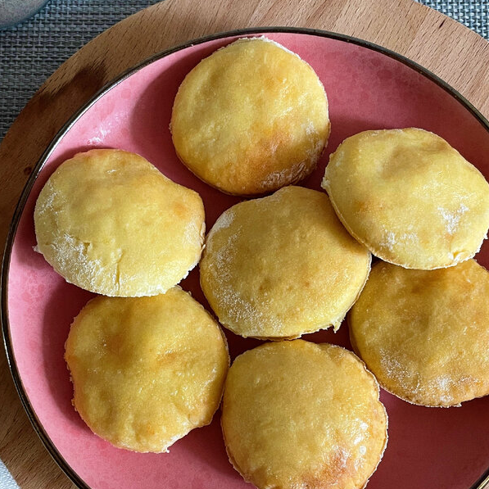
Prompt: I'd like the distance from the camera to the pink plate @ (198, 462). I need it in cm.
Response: About 47.0 centimetres.

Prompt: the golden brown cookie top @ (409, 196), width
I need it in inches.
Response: About 2.8 inches.

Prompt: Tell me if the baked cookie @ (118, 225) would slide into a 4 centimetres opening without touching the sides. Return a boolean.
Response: False

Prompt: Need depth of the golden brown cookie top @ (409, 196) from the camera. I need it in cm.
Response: Estimated at 43.1 centimetres.

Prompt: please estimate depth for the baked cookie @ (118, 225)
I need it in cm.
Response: Close to 44.0 centimetres.

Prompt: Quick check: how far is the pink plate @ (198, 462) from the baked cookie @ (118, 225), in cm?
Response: My estimate is 11.4 centimetres.

